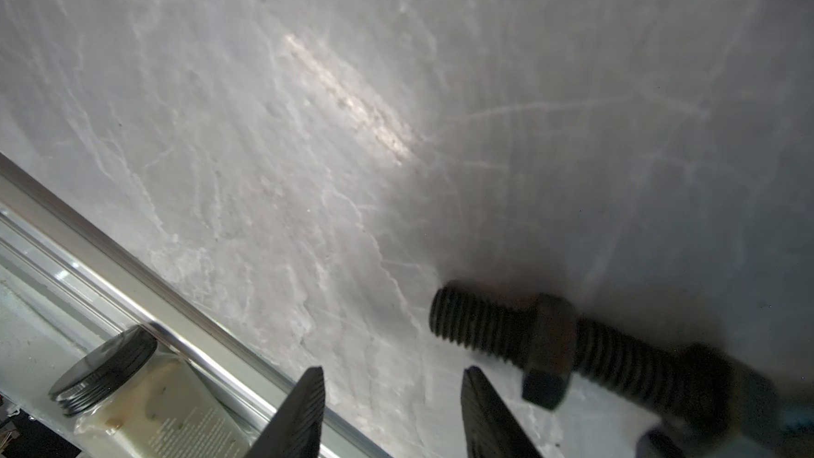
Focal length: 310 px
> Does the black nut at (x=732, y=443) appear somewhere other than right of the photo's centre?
no
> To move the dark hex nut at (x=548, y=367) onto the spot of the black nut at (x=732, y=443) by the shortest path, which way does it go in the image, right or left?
right
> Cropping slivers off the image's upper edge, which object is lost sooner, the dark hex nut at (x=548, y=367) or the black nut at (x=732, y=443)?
the dark hex nut
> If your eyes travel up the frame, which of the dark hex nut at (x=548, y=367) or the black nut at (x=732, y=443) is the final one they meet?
the dark hex nut
